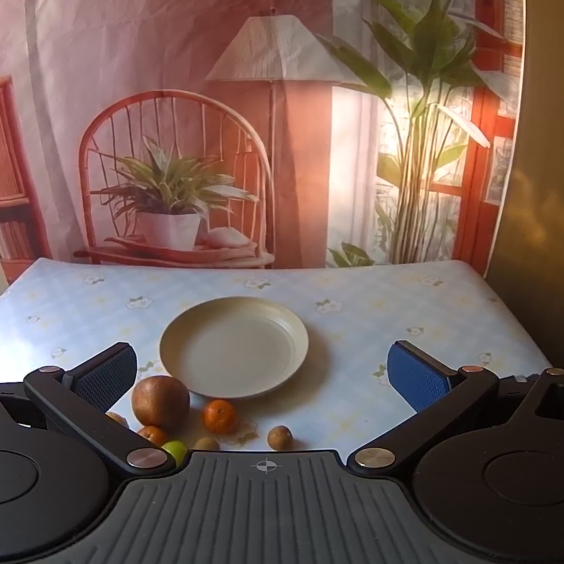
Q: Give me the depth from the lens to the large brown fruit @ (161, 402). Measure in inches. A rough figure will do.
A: 15 inches
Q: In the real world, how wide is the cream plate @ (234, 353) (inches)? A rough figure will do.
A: 8 inches
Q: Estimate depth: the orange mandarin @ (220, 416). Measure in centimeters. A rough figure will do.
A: 39 centimeters
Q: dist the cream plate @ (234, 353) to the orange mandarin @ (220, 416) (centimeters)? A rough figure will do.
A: 13 centimeters
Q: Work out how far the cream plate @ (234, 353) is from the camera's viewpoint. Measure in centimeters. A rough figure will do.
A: 51 centimeters
